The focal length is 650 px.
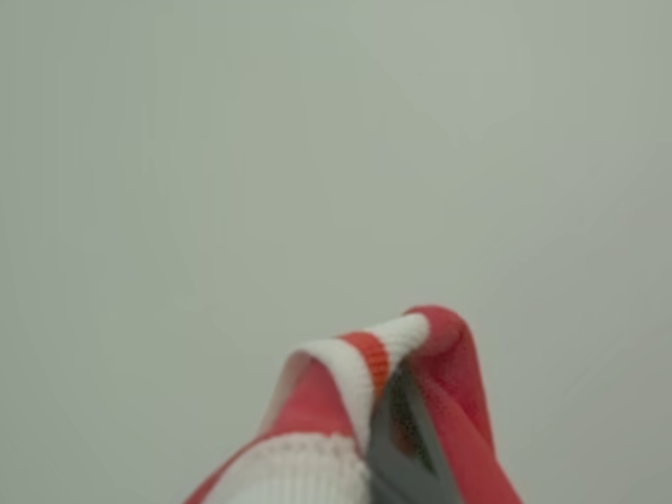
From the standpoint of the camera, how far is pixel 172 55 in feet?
2.08

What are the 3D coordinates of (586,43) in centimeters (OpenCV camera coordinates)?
(23.8, -19.9, 63.1)

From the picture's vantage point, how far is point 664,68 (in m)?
0.63

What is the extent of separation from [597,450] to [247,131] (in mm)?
438

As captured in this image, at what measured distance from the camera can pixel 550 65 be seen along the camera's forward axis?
62.9 cm

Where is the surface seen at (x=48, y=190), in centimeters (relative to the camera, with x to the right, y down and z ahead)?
(-26.6, -5.5, 61.7)

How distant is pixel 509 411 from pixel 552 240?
16.5 cm

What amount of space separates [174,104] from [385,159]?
20.3 centimetres

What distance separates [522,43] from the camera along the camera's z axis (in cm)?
63.3

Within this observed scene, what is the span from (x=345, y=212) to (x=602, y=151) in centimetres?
25.1

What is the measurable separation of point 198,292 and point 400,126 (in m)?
0.24

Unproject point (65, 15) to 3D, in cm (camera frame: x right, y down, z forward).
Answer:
(-25.4, -21.9, 64.2)

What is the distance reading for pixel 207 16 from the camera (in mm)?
640

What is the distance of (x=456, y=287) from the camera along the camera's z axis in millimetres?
595

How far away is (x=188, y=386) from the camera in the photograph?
0.58 meters

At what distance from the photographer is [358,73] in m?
0.63

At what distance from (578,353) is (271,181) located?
32.7cm

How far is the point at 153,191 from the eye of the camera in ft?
2.02
